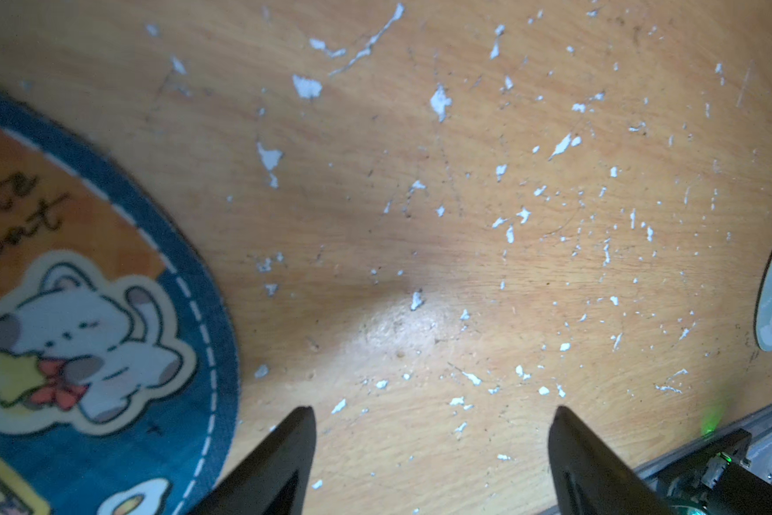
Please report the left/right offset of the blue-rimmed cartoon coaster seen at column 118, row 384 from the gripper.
9.2 centimeters left.
